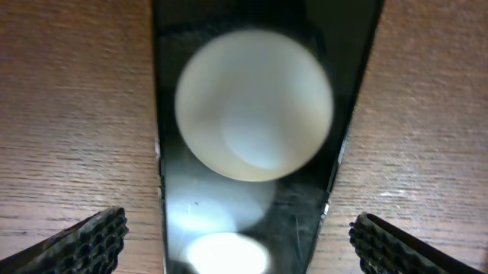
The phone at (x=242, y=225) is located 23mm from the end effector's fingertips.
